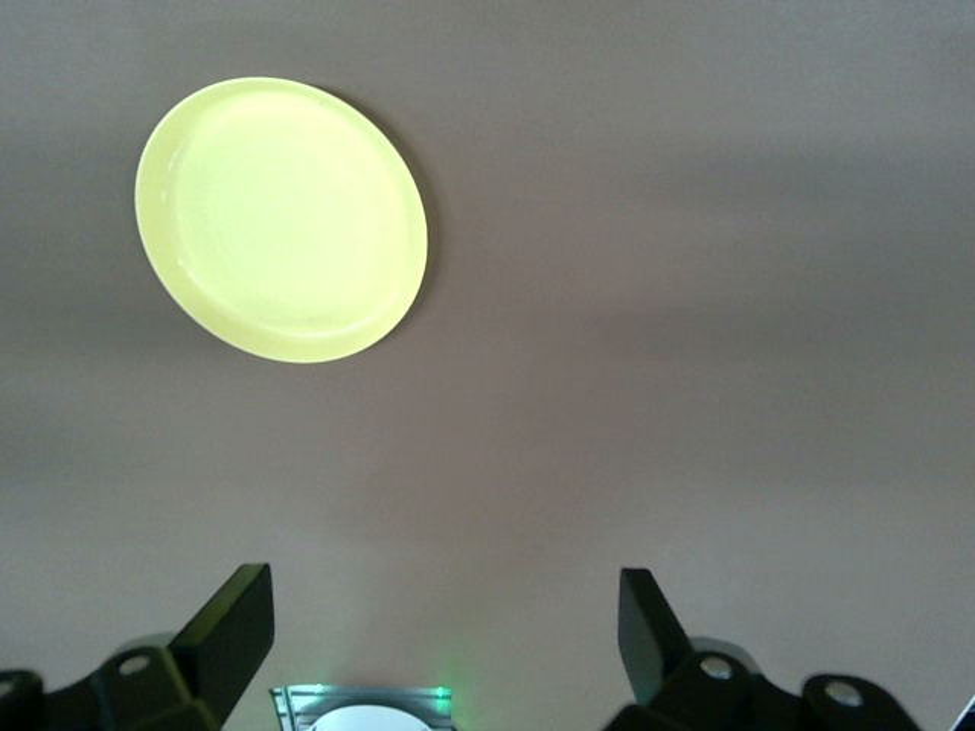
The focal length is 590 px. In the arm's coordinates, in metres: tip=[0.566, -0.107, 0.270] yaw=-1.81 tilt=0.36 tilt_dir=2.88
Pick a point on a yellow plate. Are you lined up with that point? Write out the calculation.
Yellow plate: at (282, 224)
Where the gripper would land: (473, 274)
Error right in the picture ≈ -0.126 m
Error up in the picture ≈ 0.037 m
Picture right, in the arm's axes = (cos(yaw), sin(yaw)) = (cos(-1.81), sin(-1.81)) = (-0.237, -0.972)
Picture up, in the arm's axes = (-sin(yaw), cos(yaw)) = (0.972, -0.237)
Move = error right × picture right + error up × picture up = -0.126 × (-0.237, -0.972) + 0.037 × (0.972, -0.237) = (0.066, 0.114) m
Goal = tip + move = (0.566, -0.107) + (0.066, 0.114) = (0.632, 0.007) m
Length of the move = √(0.066² + 0.114²) = 0.132 m
Lined up (within 0.02 m)? 0.132 ≥ 0.02, so no
